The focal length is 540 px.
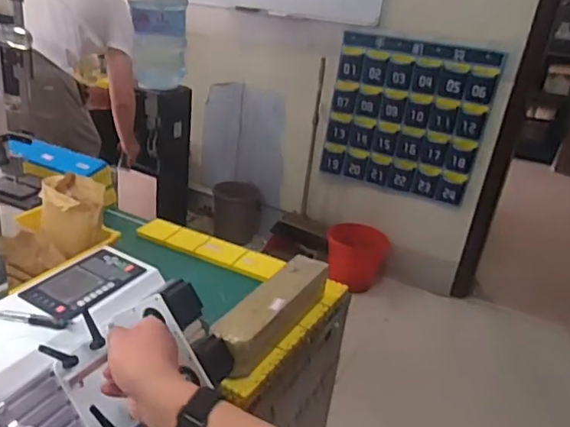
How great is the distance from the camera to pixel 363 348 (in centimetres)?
236.5

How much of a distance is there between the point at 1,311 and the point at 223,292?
0.453 m

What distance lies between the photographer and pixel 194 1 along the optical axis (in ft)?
8.116

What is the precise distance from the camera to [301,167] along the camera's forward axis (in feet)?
8.038

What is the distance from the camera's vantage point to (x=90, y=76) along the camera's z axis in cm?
252.8

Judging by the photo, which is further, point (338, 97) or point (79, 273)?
point (338, 97)

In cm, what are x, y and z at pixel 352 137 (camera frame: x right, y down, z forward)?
(28.3, -32.7, 235.5)

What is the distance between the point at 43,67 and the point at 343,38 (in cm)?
117.2

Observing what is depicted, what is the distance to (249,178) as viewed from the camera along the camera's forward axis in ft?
8.648

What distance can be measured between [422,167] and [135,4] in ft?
4.429

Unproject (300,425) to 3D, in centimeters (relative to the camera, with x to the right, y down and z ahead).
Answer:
(2.4, 35.5, 89.9)

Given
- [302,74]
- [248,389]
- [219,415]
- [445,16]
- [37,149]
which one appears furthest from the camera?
[302,74]

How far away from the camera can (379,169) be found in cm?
236.6

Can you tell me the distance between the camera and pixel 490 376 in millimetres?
2125

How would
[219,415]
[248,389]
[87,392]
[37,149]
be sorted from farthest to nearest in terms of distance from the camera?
[37,149], [248,389], [87,392], [219,415]

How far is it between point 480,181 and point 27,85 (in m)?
1.698

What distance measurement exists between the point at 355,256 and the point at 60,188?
1518mm

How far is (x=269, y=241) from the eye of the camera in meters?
2.533

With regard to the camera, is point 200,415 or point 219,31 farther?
point 219,31

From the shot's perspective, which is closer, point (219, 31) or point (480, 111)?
point (480, 111)

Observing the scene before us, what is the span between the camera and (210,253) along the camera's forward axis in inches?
44.55

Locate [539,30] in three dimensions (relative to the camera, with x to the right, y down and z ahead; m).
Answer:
(0.827, -0.603, 1.880)

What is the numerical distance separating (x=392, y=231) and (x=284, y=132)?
662mm
